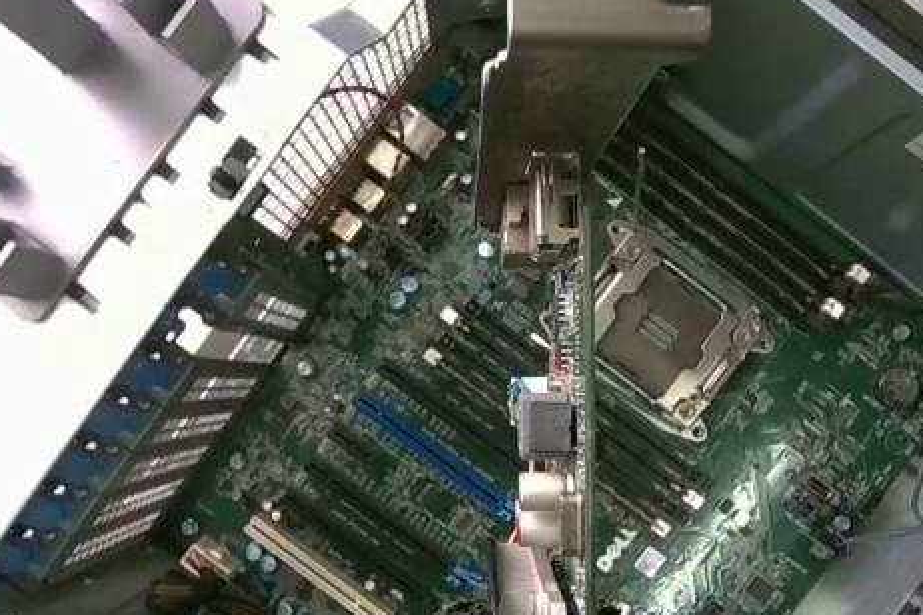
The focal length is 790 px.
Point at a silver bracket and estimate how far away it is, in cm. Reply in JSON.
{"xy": [593, 33], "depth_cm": 9.4}
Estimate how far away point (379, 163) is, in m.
0.365
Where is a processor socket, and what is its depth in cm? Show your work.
Pixel: (673, 339)
Endpoints: (619, 382), (695, 279)
Span in pixels = √((695 - 619)² + (382 - 279)²) = 128 px
Physical span ≈ 6.4 cm
Distance = focal length · physical span / span in pixels = 790 · 6.4 / 128 = 39.5 cm
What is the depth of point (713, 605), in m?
0.400
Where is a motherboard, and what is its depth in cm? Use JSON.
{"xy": [761, 403], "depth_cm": 39.7}
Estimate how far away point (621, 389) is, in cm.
39.5
